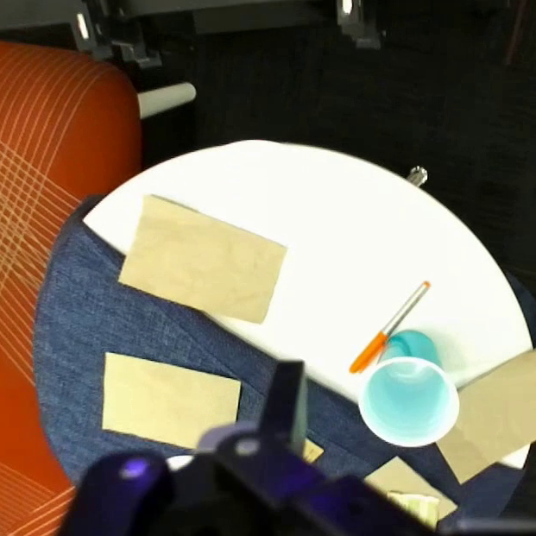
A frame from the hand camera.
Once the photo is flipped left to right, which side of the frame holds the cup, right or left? left
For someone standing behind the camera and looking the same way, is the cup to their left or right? right
